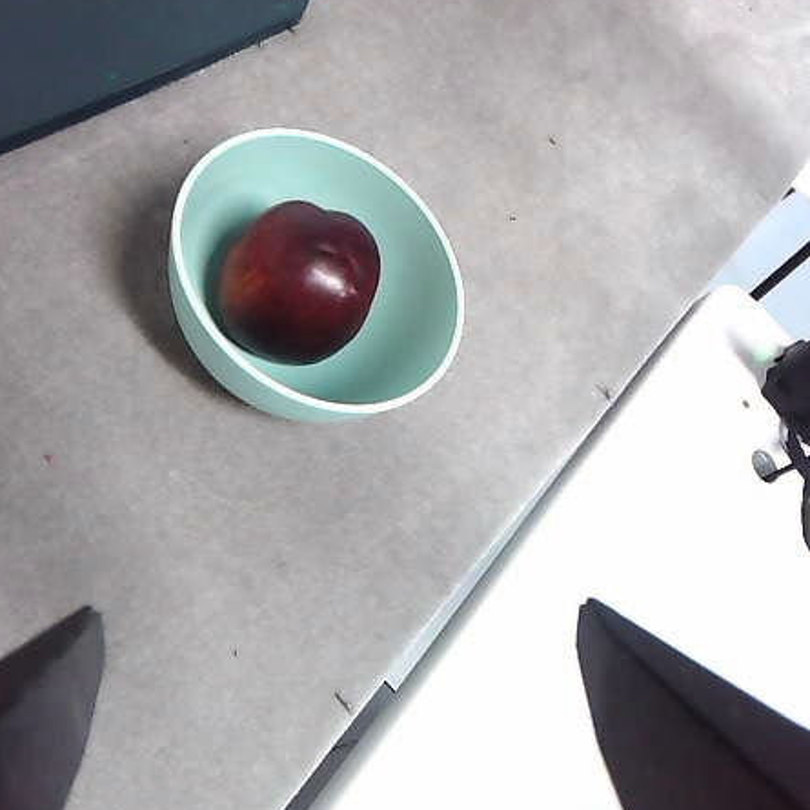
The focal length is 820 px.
Q1. If you rescaled a life-size picture of the red apple to the real size of the bowl at (x=399, y=354), would it get bigger?
A. yes
B. no
A1. A

Q2. If a lidar swept both from the same distance, which of the bowl at (x=399, y=354) or the red apple would it hit with fewer beams?
A. the bowl
B. the red apple
A2. B

